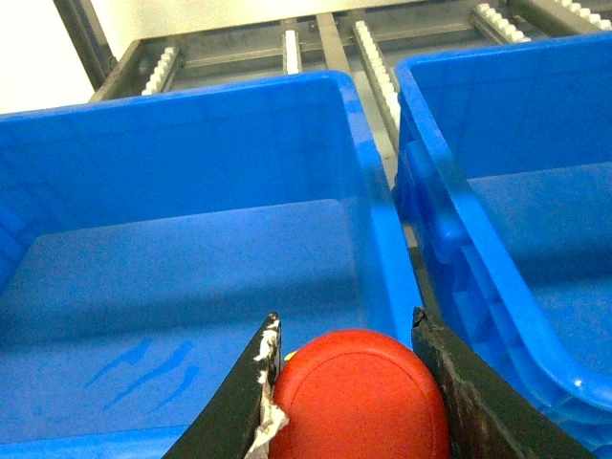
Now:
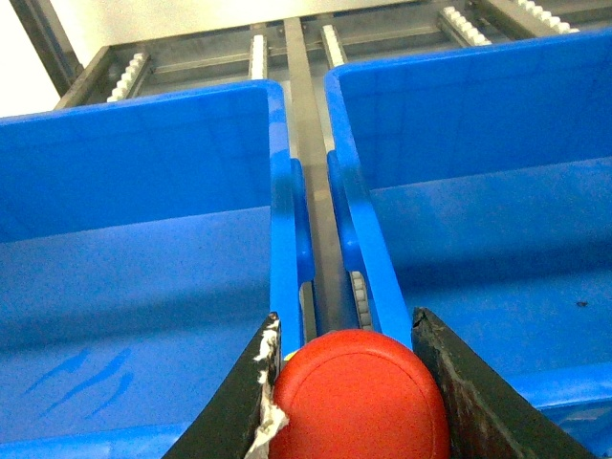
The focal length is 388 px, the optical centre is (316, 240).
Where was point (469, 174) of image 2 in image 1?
[525, 170]
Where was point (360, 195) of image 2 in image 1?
[461, 185]
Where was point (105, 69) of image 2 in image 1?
[137, 62]
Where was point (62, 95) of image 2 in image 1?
[98, 87]
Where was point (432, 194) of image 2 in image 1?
[489, 190]
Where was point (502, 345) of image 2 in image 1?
[577, 343]
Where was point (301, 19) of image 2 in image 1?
[333, 15]
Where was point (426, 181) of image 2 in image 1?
[482, 177]
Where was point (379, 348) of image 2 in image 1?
on the gripper
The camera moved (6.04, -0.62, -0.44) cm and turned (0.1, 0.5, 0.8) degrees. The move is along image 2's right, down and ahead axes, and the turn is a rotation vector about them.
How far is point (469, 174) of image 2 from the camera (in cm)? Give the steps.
Same point in image 1: (525, 170)
Lens distortion: small
Without the rotation = (525, 170) rotated by (-0.1, -0.5, -0.8) degrees = (520, 168)
Shift in x = 520 - 469 = 51 px
Pixels from centre = 520 - 316 = 204 px
Depth = (focal length * move right - pixels from centre * move ahead) / shift = (388 * 6.04 - 204 * (-0.44)) / 51 = (2343.52 - (-89.76)) / 51 = 2433.28 / 51 = 47.7 cm
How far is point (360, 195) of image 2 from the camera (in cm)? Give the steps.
Same point in image 1: (461, 185)
Lens distortion: small
Without the rotation = (461, 185) rotated by (-0.1, -0.5, -0.8) degrees = (456, 184)
Shift in x = 456 - 360 = 96 px
Pixels from centre = 456 - 316 = 140 px
Depth = (focal length * move right - pixels from centre * move ahead) / shift = (388 * 6.04 - 140 * (-0.44)) / 96 = (2343.52 - (-61.6)) / 96 = 2405.12 / 96 = 25.1 cm
